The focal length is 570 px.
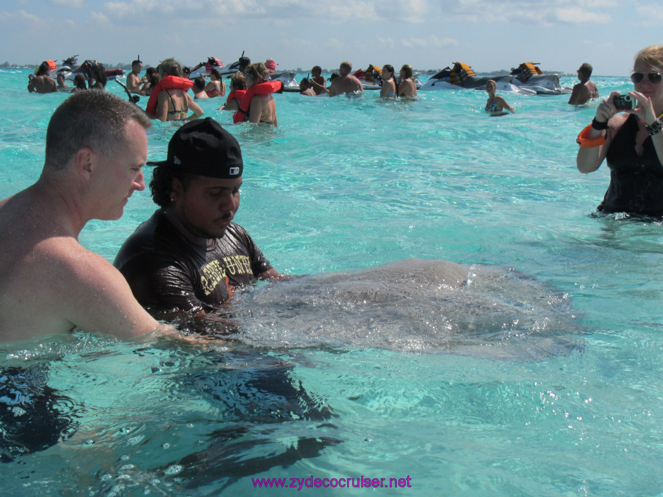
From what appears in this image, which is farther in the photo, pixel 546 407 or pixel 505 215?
pixel 505 215

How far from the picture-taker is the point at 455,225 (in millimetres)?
6414

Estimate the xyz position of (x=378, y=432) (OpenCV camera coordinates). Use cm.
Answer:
(19, 75, 232)

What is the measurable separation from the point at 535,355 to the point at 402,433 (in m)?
0.93

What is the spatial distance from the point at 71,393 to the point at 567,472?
1.95m

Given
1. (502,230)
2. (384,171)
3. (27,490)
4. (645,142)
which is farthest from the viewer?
(384,171)

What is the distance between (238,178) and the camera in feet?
10.1

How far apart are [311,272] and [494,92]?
13.5 metres

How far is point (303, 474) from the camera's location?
6.81 ft

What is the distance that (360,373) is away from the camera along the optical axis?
2703 mm

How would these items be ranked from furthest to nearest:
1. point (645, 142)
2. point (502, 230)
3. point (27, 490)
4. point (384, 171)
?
1. point (384, 171)
2. point (502, 230)
3. point (645, 142)
4. point (27, 490)

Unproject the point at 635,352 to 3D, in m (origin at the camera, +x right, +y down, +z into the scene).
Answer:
(1.63, 0.56, 3.06)

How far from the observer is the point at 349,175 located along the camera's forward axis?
911 cm

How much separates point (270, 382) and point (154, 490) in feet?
2.15

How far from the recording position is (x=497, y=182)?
345 inches

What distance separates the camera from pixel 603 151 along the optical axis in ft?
17.1

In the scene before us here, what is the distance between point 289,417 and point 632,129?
4.41 meters

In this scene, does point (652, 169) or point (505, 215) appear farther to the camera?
point (505, 215)

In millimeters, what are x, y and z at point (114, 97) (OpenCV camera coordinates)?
(-839, -586, 2207)

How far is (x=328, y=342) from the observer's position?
2.93 m

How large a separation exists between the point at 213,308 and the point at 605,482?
6.61 ft

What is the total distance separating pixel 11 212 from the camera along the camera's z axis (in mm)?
1952
